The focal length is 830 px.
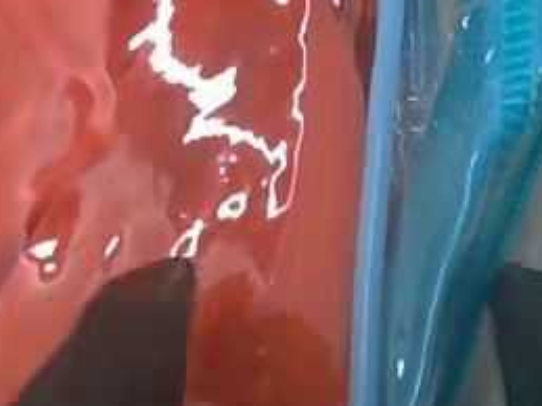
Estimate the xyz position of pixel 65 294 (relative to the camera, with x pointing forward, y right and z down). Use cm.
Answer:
(11.3, -2.8, 1.3)

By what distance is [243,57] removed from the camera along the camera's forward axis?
11.8 cm

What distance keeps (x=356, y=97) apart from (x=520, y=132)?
23 millimetres

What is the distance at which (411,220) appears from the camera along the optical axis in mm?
97

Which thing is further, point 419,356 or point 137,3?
point 137,3

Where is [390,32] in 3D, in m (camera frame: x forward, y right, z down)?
(0.106, 0.015, -0.022)

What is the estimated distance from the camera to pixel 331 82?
11.3 centimetres

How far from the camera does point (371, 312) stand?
0.296 feet

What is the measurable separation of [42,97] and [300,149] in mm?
40

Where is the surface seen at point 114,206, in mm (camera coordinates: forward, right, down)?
(115, -22, 1)

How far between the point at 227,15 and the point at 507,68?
0.136 feet

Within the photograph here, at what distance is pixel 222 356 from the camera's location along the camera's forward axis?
0.103 m

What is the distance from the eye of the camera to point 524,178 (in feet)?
0.323

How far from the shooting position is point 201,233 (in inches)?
4.39

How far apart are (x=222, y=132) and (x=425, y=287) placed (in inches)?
1.54

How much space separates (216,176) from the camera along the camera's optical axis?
0.373 ft

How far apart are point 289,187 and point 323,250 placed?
0.011m

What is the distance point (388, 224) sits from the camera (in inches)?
3.81
